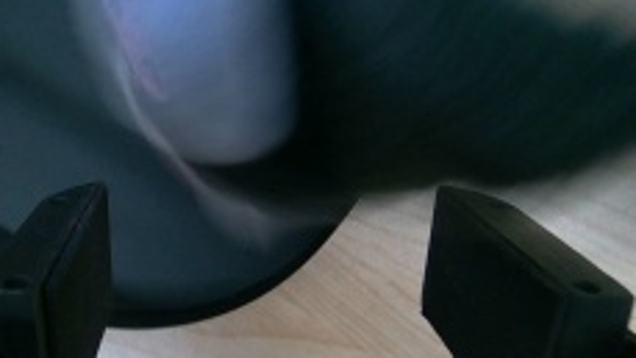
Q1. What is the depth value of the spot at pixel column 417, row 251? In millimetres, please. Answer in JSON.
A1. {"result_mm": 200}

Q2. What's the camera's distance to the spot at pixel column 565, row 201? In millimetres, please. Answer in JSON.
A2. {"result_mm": 207}

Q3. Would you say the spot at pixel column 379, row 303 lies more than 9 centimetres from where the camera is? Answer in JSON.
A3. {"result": true}

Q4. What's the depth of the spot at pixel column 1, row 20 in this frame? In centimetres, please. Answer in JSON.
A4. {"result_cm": 19.0}

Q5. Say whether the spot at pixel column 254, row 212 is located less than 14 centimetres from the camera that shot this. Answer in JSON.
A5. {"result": false}

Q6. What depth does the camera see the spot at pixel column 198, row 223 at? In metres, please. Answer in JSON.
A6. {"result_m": 0.192}

